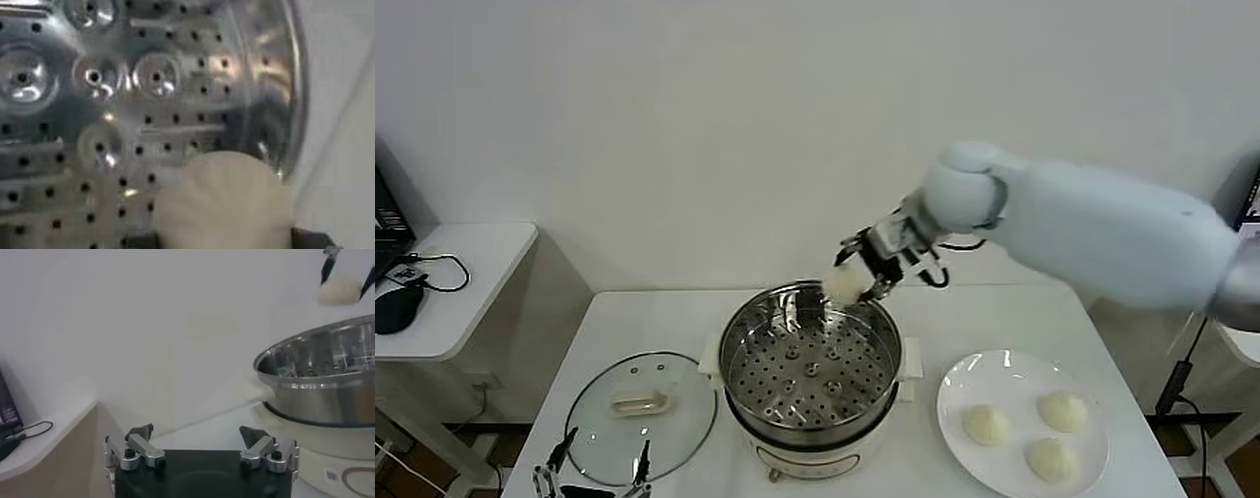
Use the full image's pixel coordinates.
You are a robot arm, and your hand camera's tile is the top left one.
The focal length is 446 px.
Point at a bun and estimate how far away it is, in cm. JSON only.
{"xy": [224, 218], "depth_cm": 22.6}
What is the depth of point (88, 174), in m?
0.331
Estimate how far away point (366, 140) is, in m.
0.623
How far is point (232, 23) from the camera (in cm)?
38.0
